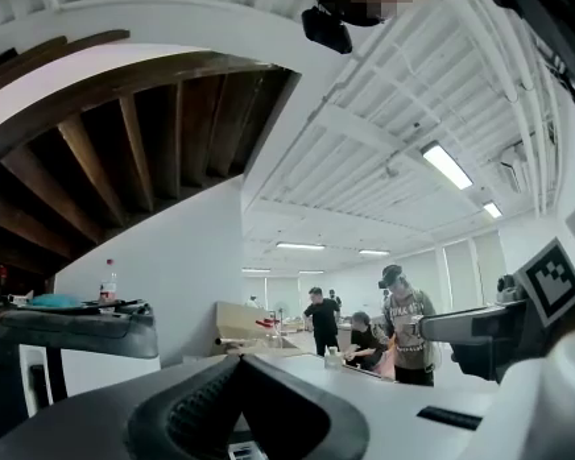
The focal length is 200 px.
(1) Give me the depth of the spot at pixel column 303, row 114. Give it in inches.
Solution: The spot at pixel column 303, row 114 sits about 54.5 in away.
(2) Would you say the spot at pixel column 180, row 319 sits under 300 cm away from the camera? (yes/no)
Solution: yes
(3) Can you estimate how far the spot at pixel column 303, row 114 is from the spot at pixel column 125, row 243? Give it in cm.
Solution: Around 177.4 cm.
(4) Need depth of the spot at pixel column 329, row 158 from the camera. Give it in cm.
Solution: Roughly 226.8 cm.
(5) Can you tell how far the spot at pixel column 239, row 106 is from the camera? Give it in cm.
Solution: The depth is 125.2 cm.
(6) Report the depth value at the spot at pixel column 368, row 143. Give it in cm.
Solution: The camera is 177.1 cm from the spot at pixel column 368, row 143.
